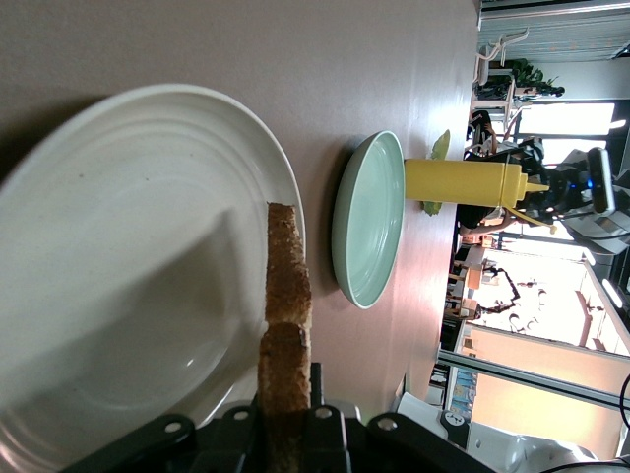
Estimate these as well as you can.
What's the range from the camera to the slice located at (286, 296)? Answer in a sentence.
Measured from the camera, the slice located at (286, 296) is 14.1 cm away.
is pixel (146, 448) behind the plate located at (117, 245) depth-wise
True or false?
false
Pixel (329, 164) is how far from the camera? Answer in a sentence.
Looking through the camera, pixel (329, 164) is about 35.7 cm away.
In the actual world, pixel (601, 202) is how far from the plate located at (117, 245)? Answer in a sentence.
Measured point to point, pixel (601, 202) and the plate located at (117, 245) are 63.6 cm apart.
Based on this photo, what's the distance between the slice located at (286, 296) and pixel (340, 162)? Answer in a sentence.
The 3D distance between the slice located at (286, 296) and pixel (340, 162) comes to 26.1 cm.
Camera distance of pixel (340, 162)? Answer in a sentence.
The depth of pixel (340, 162) is 38.0 cm.
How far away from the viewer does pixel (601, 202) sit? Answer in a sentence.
Pixel (601, 202) sits 55.1 cm from the camera.
